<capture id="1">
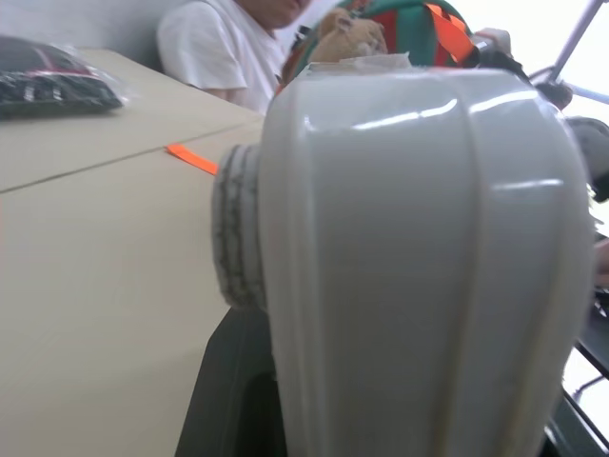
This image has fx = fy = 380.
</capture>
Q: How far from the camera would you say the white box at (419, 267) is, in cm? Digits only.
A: 5.3
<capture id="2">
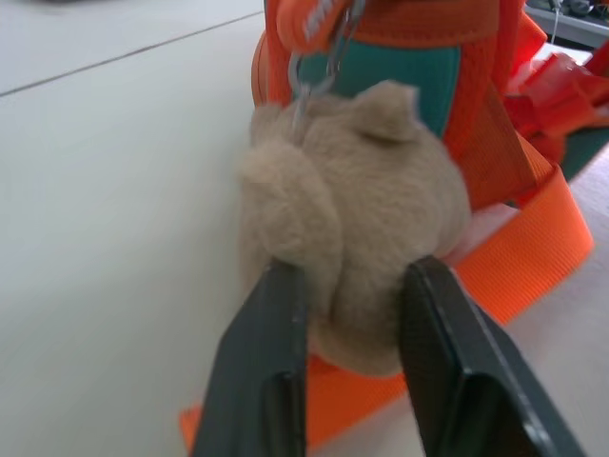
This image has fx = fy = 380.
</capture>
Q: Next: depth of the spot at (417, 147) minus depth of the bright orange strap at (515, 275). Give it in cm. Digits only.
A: -3.3
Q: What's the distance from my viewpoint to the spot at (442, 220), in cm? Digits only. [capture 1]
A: 5.3
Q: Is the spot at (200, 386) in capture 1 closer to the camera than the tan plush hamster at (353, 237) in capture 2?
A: yes
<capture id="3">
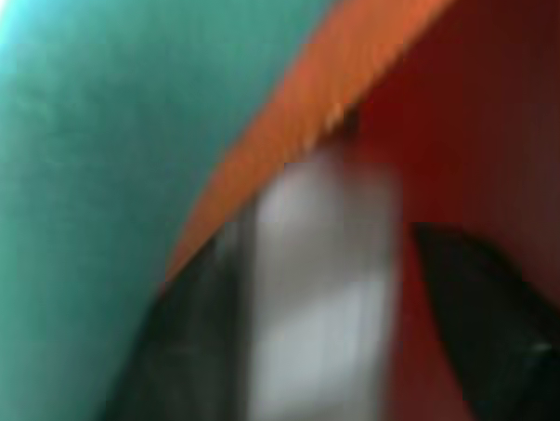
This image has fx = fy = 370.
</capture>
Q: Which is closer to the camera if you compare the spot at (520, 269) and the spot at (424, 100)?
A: spot at (520, 269)
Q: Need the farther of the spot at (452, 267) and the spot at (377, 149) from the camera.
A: spot at (377, 149)
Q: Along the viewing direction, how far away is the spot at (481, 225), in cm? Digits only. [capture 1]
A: 5.3
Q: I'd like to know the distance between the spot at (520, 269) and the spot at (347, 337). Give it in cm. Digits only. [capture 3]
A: 6.5
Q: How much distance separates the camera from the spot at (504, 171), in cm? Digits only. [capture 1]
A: 5.4
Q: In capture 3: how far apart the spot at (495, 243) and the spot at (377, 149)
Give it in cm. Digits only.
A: 5.2
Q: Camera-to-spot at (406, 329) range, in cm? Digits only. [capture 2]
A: 7.8
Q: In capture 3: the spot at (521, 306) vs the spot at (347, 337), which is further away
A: spot at (347, 337)
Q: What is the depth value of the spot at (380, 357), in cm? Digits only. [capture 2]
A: 8.6
